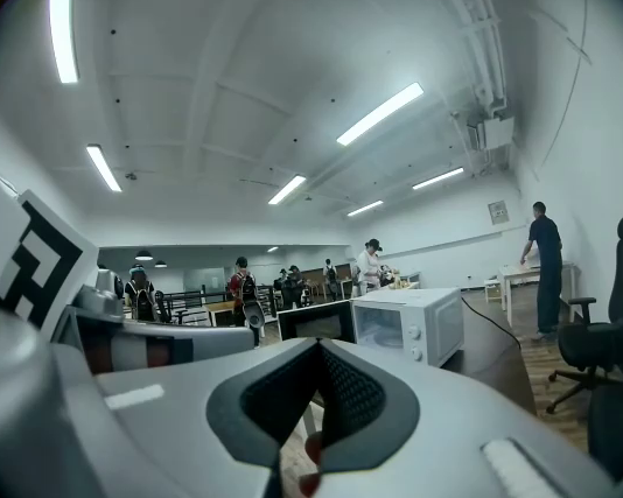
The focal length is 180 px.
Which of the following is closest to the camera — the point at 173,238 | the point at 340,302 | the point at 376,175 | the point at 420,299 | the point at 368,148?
the point at 420,299

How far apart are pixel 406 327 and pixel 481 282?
17.463ft

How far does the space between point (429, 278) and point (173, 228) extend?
7.28 meters

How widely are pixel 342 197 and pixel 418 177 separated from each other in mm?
2368

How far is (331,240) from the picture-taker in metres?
6.45

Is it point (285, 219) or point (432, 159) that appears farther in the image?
point (285, 219)

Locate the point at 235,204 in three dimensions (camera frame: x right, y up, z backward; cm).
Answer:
(-214.9, 124.9, -472.8)

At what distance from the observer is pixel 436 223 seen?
4558 mm

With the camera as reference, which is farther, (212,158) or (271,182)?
(271,182)

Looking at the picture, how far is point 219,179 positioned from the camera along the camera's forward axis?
13.157ft

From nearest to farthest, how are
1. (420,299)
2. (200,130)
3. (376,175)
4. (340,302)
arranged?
(420,299) < (340,302) < (200,130) < (376,175)

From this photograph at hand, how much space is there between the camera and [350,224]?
683.3 cm

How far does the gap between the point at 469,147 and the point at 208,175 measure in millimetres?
5730

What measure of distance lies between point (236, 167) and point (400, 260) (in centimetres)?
553.5

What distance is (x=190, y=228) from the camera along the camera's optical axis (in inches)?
157.50

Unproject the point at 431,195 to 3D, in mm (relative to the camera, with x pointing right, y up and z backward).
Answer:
(3625, 1674, -4630)

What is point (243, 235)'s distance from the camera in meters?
4.74

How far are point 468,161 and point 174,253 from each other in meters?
11.30

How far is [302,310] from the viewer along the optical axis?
779 mm

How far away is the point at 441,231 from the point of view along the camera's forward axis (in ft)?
14.64

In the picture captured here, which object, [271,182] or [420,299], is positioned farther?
[271,182]

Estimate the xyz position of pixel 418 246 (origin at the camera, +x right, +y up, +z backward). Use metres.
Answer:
(3.360, 0.092, -5.024)

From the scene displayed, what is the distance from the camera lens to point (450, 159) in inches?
132.95
